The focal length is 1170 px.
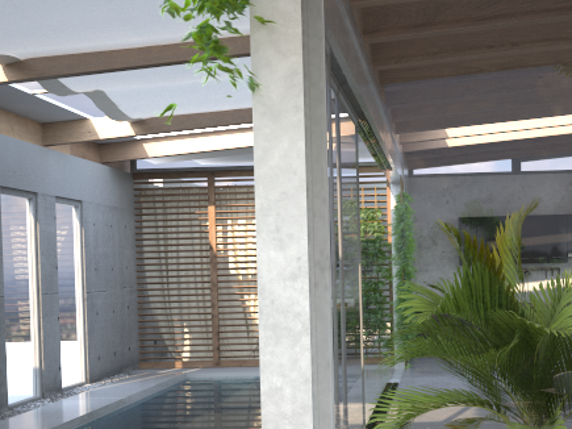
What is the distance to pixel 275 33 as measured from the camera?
185 inches

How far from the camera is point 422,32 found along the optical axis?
468cm

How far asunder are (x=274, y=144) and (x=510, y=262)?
3.45 ft

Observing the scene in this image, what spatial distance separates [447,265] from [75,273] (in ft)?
38.6

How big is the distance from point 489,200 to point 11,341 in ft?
32.1

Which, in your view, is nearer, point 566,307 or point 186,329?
point 566,307

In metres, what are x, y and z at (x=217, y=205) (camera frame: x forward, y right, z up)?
(18.52, -1.06, 0.12)

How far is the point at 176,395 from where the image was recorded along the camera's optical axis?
14845mm

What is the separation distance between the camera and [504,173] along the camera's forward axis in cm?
460

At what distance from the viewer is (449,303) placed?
4613 mm

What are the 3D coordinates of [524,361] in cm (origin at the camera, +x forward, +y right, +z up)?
(456, 95, -58)

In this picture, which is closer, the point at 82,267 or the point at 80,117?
the point at 80,117

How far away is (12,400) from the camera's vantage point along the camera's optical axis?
13.4 metres

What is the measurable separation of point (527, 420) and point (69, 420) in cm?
821

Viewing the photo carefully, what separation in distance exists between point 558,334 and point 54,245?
435 inches

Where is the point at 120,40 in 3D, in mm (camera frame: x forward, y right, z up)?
(9855, -1345, 1416)

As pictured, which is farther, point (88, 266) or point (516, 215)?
point (88, 266)

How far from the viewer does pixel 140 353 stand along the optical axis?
18.6m

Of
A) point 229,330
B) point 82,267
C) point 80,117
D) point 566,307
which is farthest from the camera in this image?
point 229,330

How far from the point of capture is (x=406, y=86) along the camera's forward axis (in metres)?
4.67

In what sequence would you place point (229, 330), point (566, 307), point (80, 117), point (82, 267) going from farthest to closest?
point (229, 330)
point (82, 267)
point (80, 117)
point (566, 307)

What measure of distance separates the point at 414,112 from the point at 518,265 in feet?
2.41

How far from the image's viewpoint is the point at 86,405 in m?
13.3
